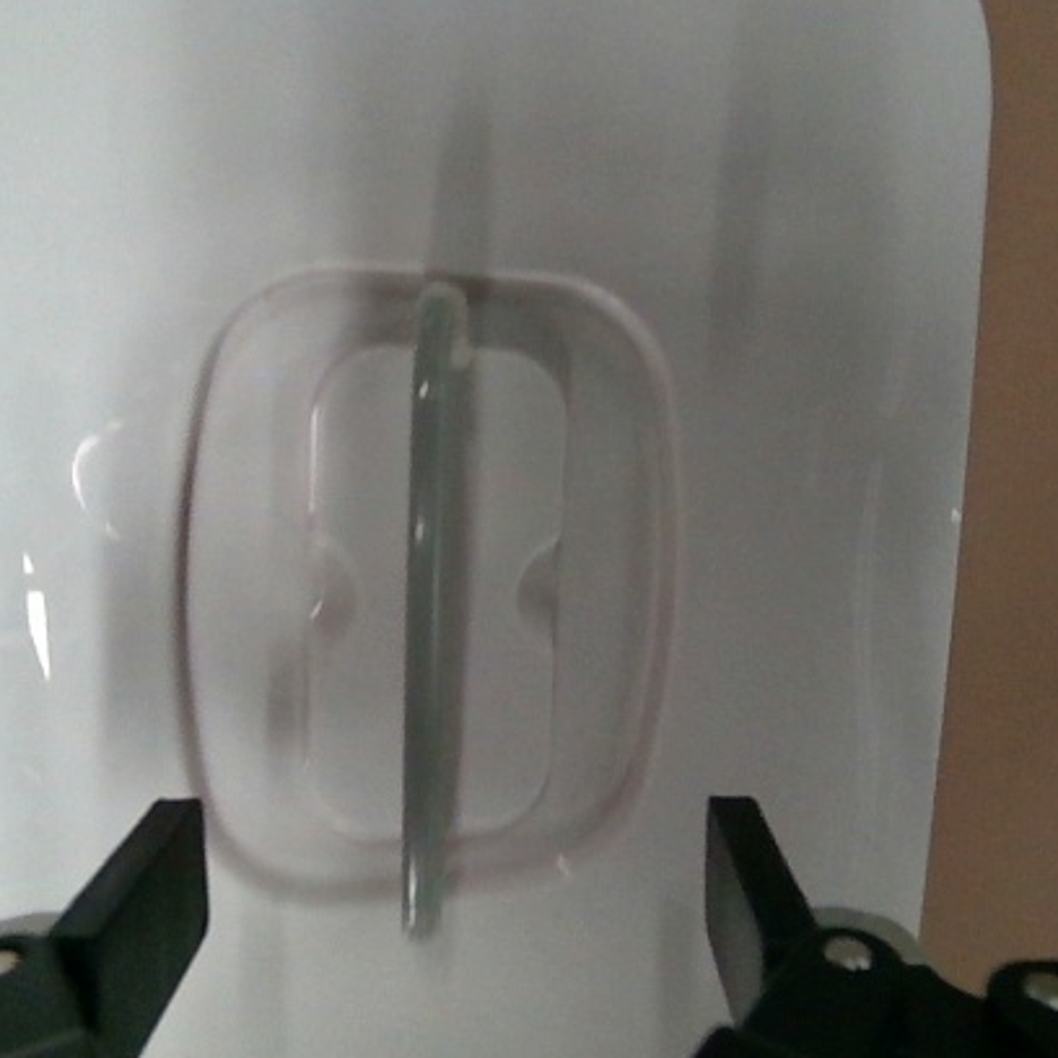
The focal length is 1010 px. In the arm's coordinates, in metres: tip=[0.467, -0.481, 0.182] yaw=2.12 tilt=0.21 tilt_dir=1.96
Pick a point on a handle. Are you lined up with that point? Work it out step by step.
Handle: pixel (429, 628)
Going straight down, the gripper lands at: (411, 687)
Error right in the picture ≈ 0.004 m
Error up in the picture ≈ 0.014 m
Picture right, in the arm's axes = (cos(yaw), sin(yaw)) = (cos(2.12), sin(2.12)) = (-0.522, 0.853)
Picture up, in the arm's axes = (-sin(yaw), cos(yaw)) = (-0.853, -0.522)
Move = error right · picture right + error up · picture up = 0.004 · (-0.522, 0.853) + 0.014 · (-0.853, -0.522) = (-0.014, -0.004) m
New position = tip + move = (0.467, -0.481) + (-0.014, -0.004) = (0.453, -0.485) m
Distance to move = √((-0.014)² + (-0.004)²) = 0.015 m
Lined up (within 0.02 m)? 0.015 < 0.02, so yes
